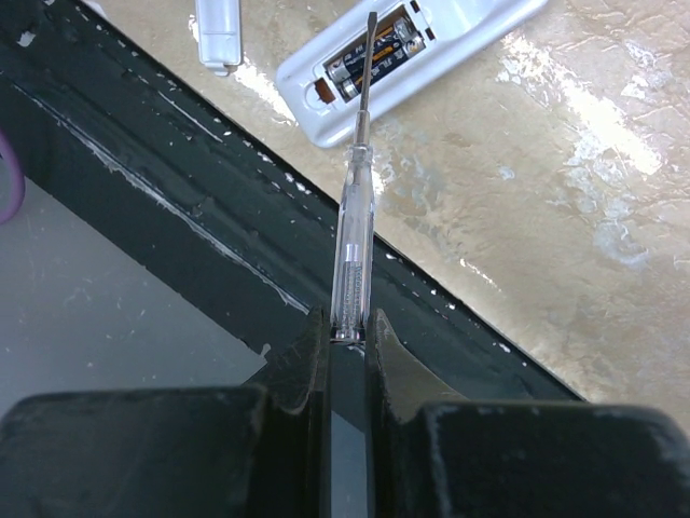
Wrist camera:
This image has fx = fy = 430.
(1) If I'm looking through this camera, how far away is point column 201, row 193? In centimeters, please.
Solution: The camera depth at point column 201, row 193 is 25.3 cm.
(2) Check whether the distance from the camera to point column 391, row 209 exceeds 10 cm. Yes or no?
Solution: Yes.
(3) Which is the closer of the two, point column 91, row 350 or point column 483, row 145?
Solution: Comparing how far point column 91, row 350 and point column 483, row 145 are from the camera, the nearer is point column 483, row 145.
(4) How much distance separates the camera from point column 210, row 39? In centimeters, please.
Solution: From where the picture was taken, point column 210, row 39 is about 22.5 cm away.
